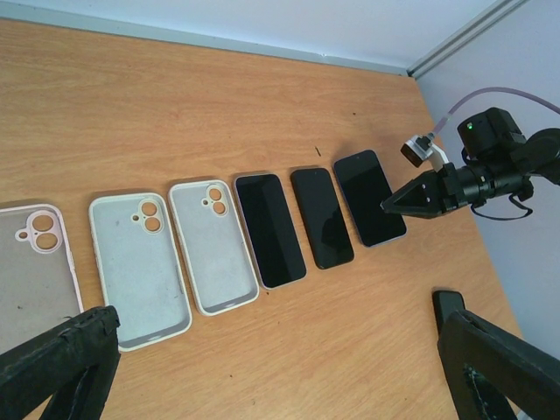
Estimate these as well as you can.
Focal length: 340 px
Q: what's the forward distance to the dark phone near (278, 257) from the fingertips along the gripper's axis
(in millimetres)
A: 291 millimetres
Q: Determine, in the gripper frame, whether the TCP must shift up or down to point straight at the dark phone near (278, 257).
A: down
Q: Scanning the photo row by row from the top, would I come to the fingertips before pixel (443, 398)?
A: yes
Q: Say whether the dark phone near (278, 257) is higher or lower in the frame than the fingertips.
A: higher
